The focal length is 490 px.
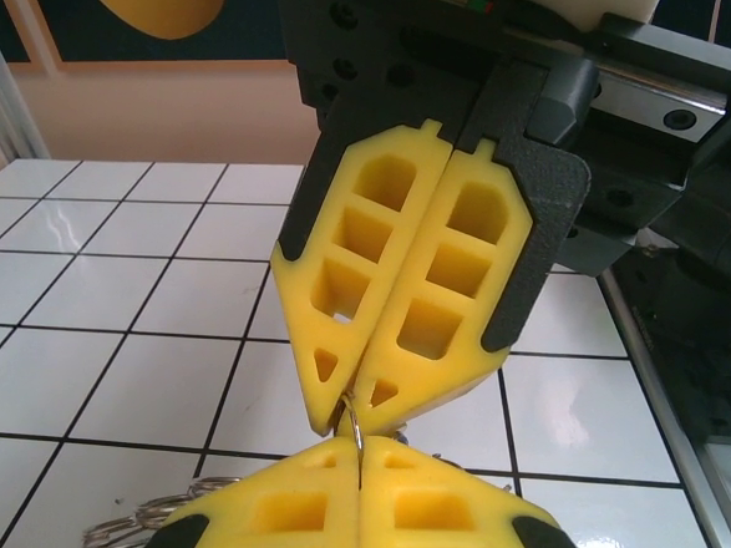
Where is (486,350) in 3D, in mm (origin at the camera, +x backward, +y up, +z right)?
(-94, -15, 23)

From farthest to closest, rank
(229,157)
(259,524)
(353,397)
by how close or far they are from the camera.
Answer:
(229,157) > (353,397) > (259,524)

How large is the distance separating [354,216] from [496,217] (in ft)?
0.095

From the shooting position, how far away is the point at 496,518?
0.063 meters

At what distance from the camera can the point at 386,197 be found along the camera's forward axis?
110mm

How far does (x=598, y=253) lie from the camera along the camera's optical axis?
140 millimetres

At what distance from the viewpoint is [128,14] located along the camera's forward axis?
57.9 centimetres

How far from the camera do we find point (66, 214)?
54.1cm

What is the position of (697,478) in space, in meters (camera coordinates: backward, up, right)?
(-0.302, -0.126, 0.204)

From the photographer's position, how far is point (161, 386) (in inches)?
14.17

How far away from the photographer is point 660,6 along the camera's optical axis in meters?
0.528

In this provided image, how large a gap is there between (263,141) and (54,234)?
0.925ft

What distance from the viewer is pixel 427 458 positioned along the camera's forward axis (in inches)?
3.17

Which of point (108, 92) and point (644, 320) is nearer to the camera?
point (644, 320)

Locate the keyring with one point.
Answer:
(355,426)

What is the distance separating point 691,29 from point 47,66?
76.8 centimetres

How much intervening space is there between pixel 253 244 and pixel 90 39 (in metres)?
0.364

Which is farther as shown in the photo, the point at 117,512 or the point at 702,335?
the point at 702,335
